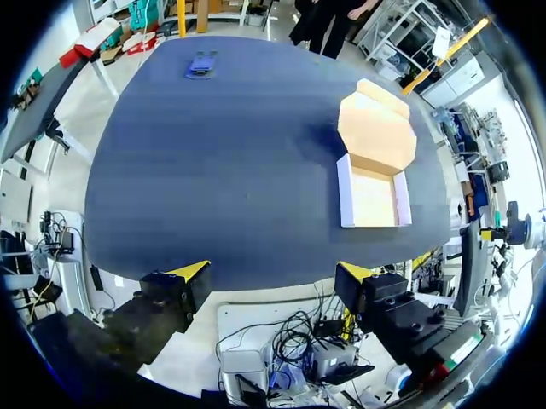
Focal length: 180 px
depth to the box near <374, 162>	35.4 centimeters
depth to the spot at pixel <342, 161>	34.3 centimeters
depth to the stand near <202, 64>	32.2 centimeters
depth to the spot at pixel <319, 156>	35.8 centimeters
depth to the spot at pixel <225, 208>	28.9 centimeters
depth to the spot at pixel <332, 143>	37.5 centimeters
